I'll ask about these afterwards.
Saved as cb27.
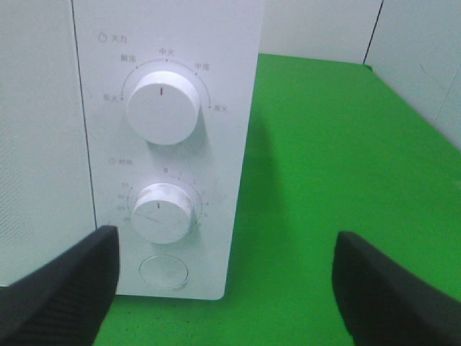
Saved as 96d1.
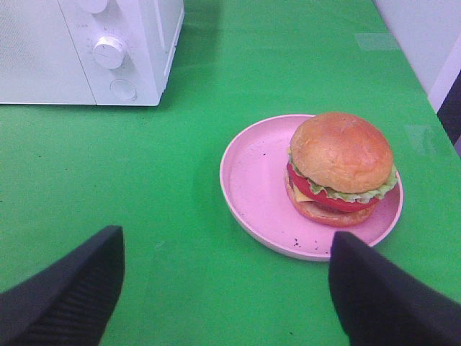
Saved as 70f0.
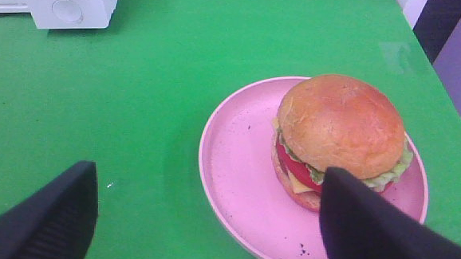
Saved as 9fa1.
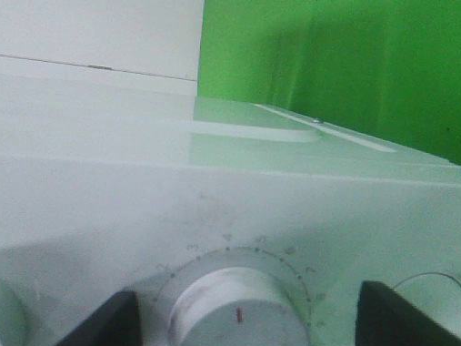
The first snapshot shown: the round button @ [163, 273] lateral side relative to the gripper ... left
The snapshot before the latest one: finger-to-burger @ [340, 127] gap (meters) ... 0.201
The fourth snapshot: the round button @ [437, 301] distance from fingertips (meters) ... 0.069
